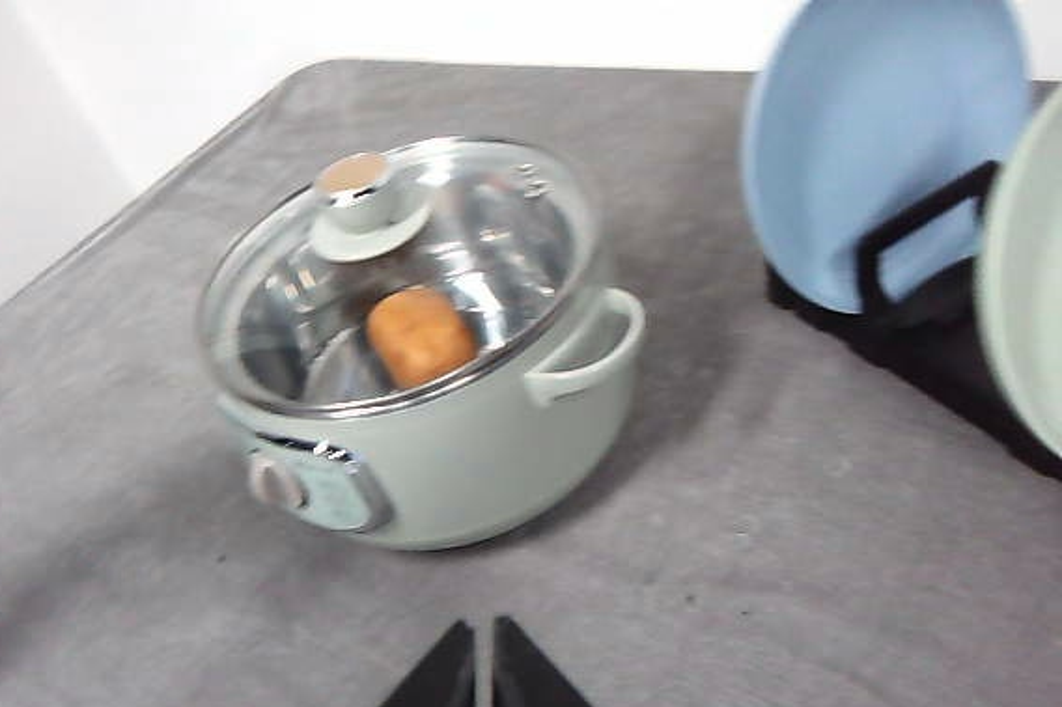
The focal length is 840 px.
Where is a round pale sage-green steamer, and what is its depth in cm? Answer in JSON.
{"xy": [428, 467], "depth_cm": 42.6}
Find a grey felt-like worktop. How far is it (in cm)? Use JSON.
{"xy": [764, 616], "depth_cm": 42.4}
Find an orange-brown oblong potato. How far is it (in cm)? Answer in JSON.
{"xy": [420, 338], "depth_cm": 49.3}
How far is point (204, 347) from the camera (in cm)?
47.9
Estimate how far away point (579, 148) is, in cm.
76.7
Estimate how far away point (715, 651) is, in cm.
41.7
